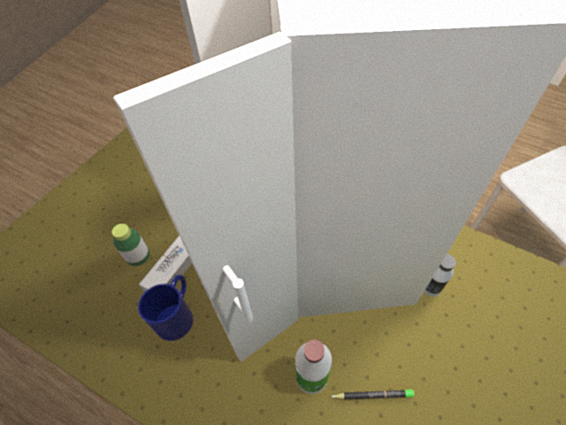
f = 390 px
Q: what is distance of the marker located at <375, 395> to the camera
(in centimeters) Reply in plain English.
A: The range from the camera to the marker located at <375, 395> is 67.3 cm.
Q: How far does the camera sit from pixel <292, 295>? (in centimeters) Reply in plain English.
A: In this image, the depth of pixel <292, 295> is roughly 65.6 cm.
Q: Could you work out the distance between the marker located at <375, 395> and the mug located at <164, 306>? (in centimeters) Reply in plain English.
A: The distance of the marker located at <375, 395> from the mug located at <164, 306> is about 42.6 cm.
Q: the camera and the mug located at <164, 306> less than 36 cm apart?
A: No
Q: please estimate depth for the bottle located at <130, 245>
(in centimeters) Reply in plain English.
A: The bottle located at <130, 245> lies at roughly 80.0 cm from the camera.
